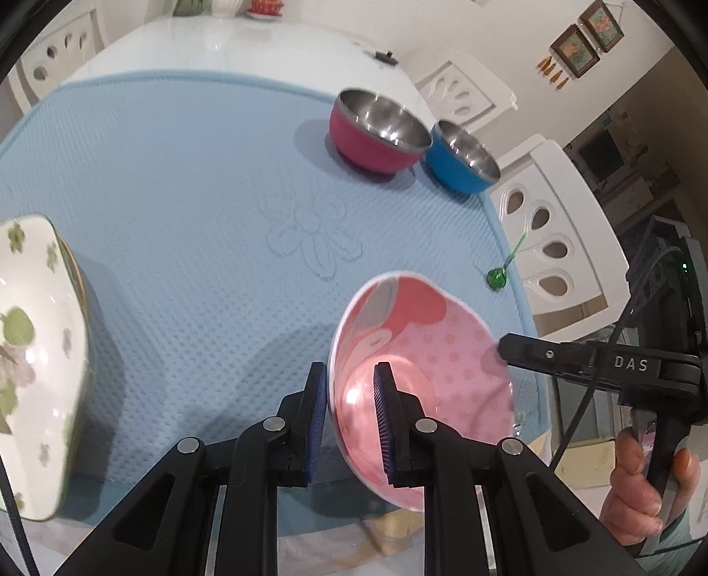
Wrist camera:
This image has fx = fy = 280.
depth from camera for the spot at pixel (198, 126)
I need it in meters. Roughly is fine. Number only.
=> 0.22
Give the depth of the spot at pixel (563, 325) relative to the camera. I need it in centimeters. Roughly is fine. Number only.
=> 36
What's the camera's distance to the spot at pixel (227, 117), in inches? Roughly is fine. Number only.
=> 10
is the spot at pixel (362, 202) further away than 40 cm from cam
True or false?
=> false
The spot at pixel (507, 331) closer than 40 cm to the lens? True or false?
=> true
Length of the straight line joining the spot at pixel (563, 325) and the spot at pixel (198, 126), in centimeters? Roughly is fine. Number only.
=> 55
